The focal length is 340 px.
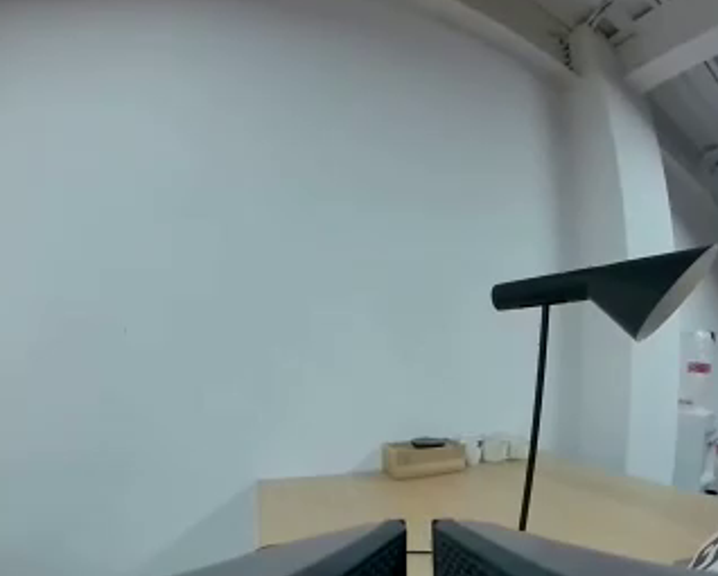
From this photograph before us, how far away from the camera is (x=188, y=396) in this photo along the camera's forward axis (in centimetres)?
84.2

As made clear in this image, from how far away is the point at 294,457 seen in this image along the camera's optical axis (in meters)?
0.882

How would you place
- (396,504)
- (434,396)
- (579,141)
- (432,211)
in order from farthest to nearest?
(579,141) > (432,211) > (434,396) > (396,504)

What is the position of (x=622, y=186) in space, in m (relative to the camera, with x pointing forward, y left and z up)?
(1.219, -1.094, 0.497)

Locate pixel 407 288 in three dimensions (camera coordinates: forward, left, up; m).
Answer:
(1.082, -0.152, 0.002)

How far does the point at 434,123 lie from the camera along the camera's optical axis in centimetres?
123.5

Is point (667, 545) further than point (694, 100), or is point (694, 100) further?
point (694, 100)

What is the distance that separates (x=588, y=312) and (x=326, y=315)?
110.5 cm

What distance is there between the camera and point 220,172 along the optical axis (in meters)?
0.977

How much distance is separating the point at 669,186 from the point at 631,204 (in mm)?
1290

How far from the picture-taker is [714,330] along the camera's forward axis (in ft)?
6.148

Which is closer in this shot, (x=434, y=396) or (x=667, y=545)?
(x=667, y=545)

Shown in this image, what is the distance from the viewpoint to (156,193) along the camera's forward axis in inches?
36.10

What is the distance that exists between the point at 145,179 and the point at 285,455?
851mm

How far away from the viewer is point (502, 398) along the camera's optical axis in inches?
44.03

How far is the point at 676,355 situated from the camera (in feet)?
3.817

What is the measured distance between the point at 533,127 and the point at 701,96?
1.717 meters

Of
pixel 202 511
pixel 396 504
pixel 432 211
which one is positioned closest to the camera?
pixel 396 504

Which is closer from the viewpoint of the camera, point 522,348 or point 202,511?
point 202,511

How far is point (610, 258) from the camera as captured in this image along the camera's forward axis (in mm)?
1222

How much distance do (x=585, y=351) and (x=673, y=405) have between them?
56.7cm

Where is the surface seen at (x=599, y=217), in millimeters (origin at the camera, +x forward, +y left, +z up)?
(1300, -1036, 358)

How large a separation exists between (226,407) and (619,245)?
1.559 meters
